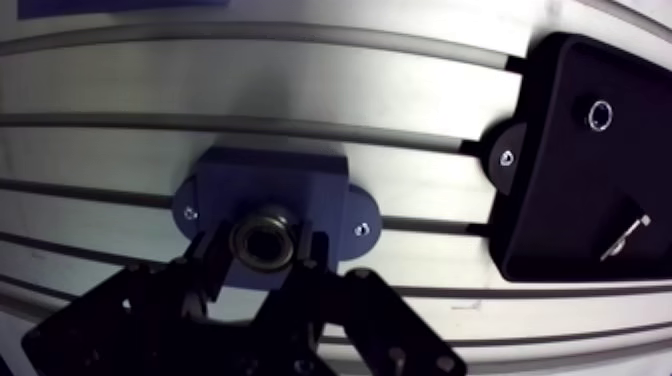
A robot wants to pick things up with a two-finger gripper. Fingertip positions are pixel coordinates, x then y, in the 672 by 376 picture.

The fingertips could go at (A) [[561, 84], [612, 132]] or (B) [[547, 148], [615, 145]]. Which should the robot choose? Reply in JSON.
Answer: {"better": "A", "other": "misses"}

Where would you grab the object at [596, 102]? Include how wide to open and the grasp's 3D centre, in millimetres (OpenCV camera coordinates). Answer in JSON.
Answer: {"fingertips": [[575, 143], [599, 76]], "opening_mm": 43, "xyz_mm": [146, -50, 179]}

